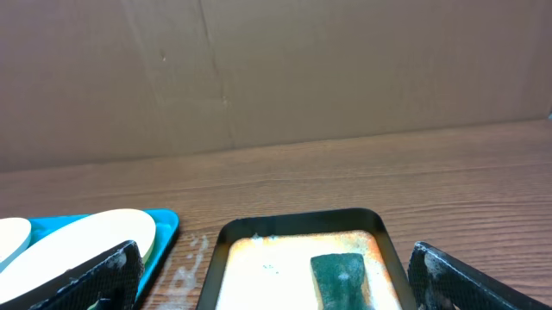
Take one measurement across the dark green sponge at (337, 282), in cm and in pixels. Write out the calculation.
True size ~ 4.4 cm
Endpoints: (318, 286), (364, 279)
Size in pixels = sqrt((364 - 318)**2 + (286 - 279)**2) = 47 px
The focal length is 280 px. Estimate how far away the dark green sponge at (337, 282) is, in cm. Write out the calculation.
Depth = focal length * true size / size in pixels = 280 * 4.4 / 47 = 26.2 cm
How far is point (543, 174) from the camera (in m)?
0.409
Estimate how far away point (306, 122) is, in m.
0.618
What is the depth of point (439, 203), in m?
0.383
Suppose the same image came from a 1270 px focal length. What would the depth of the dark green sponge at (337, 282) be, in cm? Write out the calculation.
Depth = focal length * true size / size in pixels = 1270 * 4.4 / 47 = 118.9 cm
